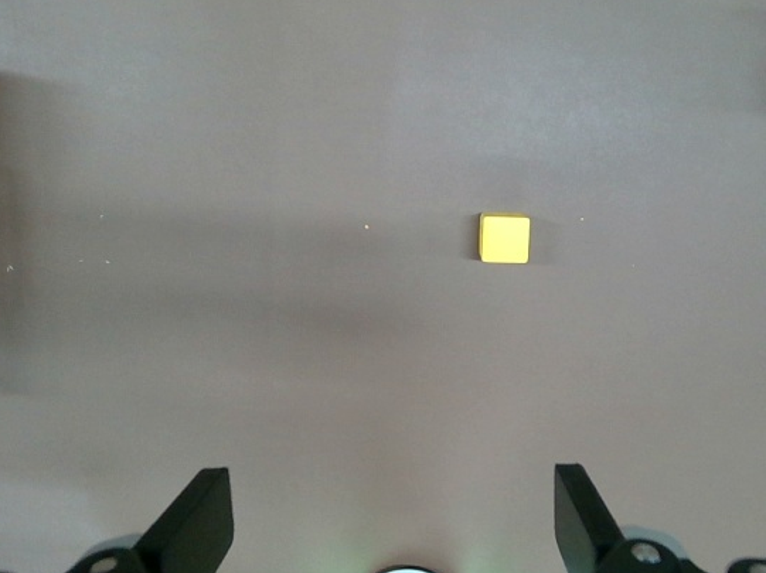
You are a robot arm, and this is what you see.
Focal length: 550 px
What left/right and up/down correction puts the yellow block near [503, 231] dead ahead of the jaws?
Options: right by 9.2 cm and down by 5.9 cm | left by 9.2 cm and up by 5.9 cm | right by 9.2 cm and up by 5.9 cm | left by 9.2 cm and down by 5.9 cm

right by 9.2 cm and up by 5.9 cm

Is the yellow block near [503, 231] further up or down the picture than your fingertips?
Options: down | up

up

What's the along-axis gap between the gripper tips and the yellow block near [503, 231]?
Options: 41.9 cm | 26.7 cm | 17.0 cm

41.9 cm

